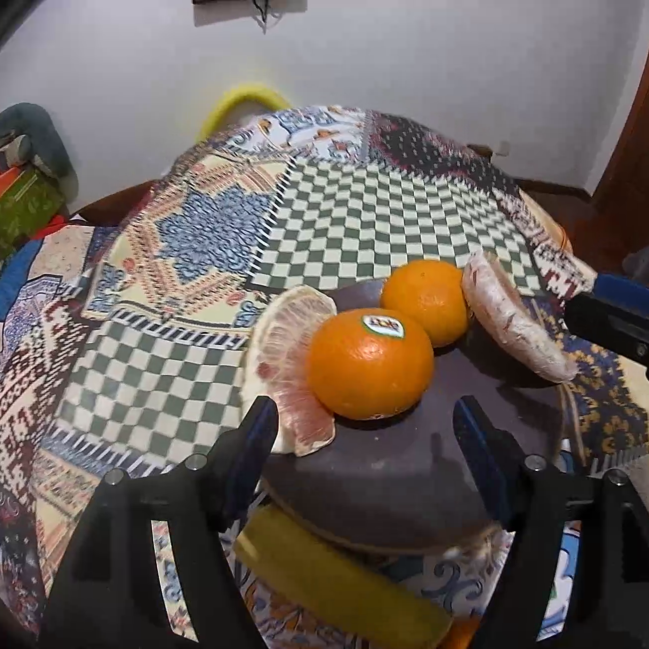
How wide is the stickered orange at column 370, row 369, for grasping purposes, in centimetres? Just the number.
6.5

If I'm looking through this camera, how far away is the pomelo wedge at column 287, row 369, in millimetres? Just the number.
167

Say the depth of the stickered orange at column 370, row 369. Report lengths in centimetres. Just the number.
13.8

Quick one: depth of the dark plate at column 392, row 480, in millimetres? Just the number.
148

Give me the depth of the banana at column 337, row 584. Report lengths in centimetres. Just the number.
9.1

